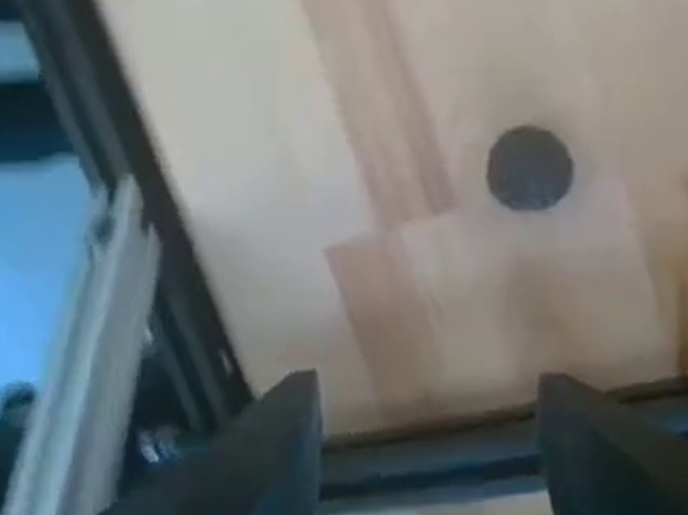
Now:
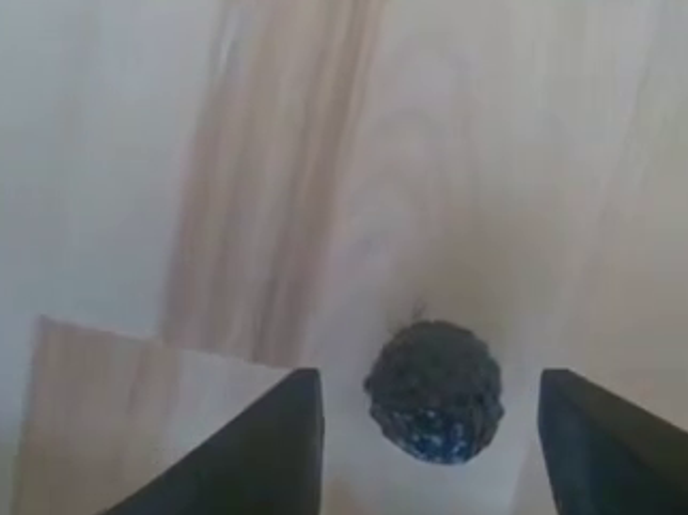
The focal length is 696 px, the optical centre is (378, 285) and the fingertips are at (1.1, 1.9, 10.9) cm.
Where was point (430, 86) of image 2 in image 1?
[430, 7]
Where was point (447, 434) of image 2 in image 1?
[543, 192]
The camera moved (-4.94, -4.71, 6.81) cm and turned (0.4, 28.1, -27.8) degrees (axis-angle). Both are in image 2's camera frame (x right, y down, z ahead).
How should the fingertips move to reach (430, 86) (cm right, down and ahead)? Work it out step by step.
In image 1: (430, 7)
Lens distortion: small
Without the rotation = (430, 7) rotated by (-0.4, -28.1, 27.8) degrees = (221, -24)
Shift in x = 221 − 430 = -209 px
Pixels from centre = 221 − 378 = -157 px
Depth = (focal length × move right − pixels from centre × move ahead) / shift = (696 × (-4.94) − (-157) × 6.81) / (-209) = (-3438.24 − (-1069.17)) / (-209) = -2369.07 / (-209) = 11.3 cm
Right of the camera = (x − centre x) × depth / focal length = (430 − 378) × 11.3 / 696 = 0.8 cm
Down from the camera = (y − centre y) × depth / focal length = (86 − 285) × 11.3 / 696 = -3.2 cm
From the fingertips = (right, down, depth) − fingertips = (0.8, -3.2, 11.3) − (1.1, 1.9, 10.9) = (-0.3, -5.1, 0.4) cm
Is that point where the fingertips would close? no
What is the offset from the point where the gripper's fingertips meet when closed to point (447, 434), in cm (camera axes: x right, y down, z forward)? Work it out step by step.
In image 1: (543, 192)
Lens distortion: small
Without the rotation = (543, 192) rotated by (-0.4, -28.1, 27.8) degrees = (232, 202)
Shift in y = 202 − 434 = -232 px
Pixels from centre = 202 − 285 = -83 px
Depth = (focal length × move down − pixels from centre × move ahead) / shift = (696 × (-4.71) − (-83) × 6.81) / (-232) = (-3278.16 − (-565.23)) / (-232) = -2712.93 / (-232) = 11.7 cm
Right of the camera = (x − centre x) × depth / focal length = (447 − 378) × 11.7 / 696 = 1.2 cm
Down from the camera = (y − centre y) × depth / focal length = (434 − 285) × 11.7 / 696 = 2.5 cm
From the fingertips = (right, down, depth) − fingertips = (1.2, 2.5, 11.7) − (1.1, 1.9, 10.9) = (0.1, 0.6, 0.8) cm
Is that point where the fingertips would close? maybe
